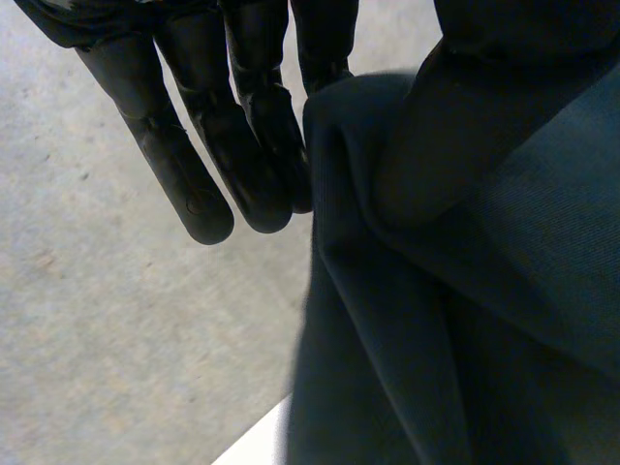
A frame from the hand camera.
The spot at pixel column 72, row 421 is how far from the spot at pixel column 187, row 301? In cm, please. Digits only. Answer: 23.3
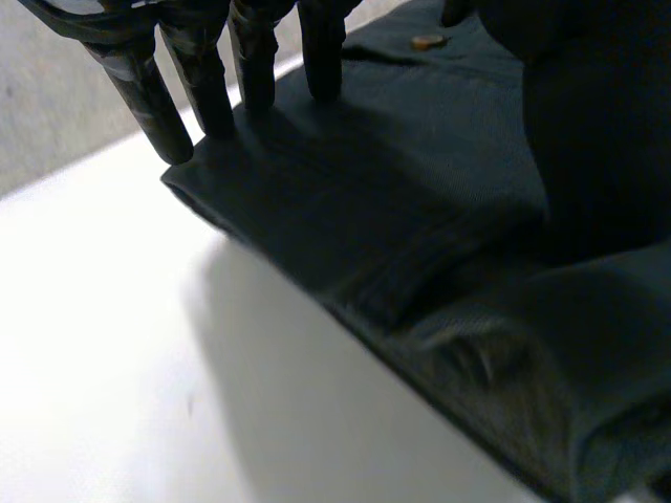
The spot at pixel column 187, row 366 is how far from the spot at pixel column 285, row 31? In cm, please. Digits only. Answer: 54.2
